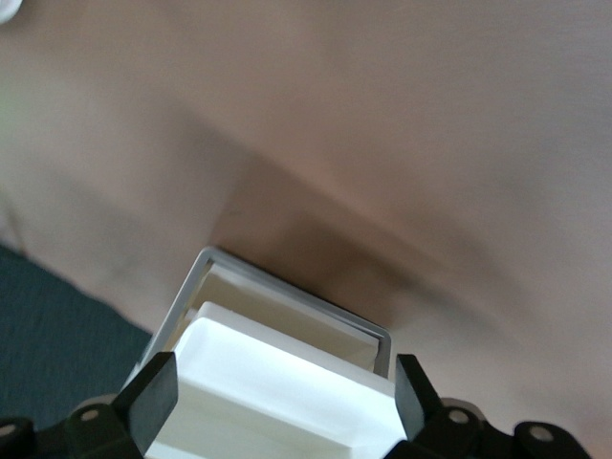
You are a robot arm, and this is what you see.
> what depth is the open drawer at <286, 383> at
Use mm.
I'd say 282 mm.
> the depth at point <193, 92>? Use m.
It's roughly 0.299 m from the lens.
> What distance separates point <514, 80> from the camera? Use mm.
Approximately 228 mm.
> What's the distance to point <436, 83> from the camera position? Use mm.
Roughly 242 mm.
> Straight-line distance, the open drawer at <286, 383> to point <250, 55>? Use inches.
Around 9.6 in.
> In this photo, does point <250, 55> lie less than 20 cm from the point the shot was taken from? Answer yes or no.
No.
